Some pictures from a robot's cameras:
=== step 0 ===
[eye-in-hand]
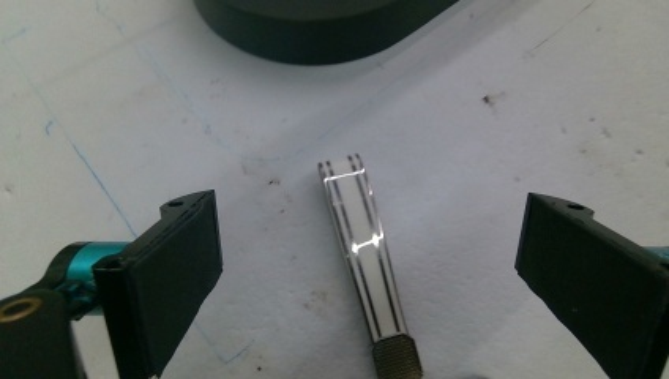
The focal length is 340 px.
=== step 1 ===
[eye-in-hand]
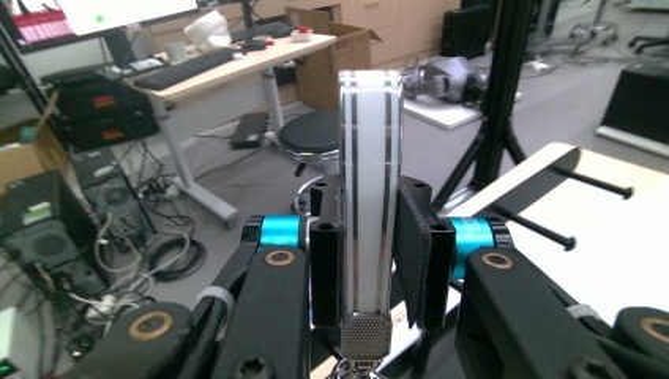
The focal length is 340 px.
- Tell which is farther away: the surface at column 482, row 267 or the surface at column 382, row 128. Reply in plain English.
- It's the surface at column 382, row 128.
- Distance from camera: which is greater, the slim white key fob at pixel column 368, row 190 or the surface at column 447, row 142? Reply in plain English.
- the surface at column 447, row 142
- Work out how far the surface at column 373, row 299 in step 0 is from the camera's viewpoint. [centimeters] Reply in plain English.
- Estimated at 13.7cm.
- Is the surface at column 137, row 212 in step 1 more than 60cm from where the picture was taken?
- Yes
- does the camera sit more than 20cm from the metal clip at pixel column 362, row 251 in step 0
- No
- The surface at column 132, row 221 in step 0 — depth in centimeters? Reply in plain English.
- 15.1cm, roughly.
